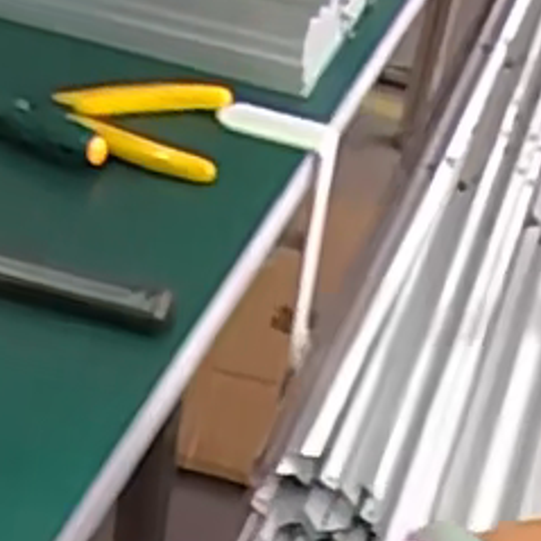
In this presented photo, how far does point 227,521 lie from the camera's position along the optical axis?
1.392 metres

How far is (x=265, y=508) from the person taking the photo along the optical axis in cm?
66.7

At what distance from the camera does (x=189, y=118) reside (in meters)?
0.666

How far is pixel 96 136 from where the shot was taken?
1.986 feet

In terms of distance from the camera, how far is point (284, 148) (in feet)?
2.175

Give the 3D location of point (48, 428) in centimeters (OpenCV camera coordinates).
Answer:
(-9.8, 7.0, 55.0)

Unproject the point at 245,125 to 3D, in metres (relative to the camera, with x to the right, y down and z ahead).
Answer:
(-0.013, -0.075, 0.665)

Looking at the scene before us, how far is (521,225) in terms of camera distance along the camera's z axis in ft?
2.981

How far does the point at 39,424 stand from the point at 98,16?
0.264m

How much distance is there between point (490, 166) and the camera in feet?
3.106

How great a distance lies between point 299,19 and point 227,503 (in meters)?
0.836

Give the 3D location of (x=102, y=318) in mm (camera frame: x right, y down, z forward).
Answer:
(-71, 20, 530)

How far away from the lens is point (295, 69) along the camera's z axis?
69.6 centimetres

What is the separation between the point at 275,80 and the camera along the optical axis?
0.704 m

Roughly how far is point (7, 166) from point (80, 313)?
0.121 meters

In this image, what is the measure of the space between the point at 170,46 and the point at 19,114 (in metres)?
0.115
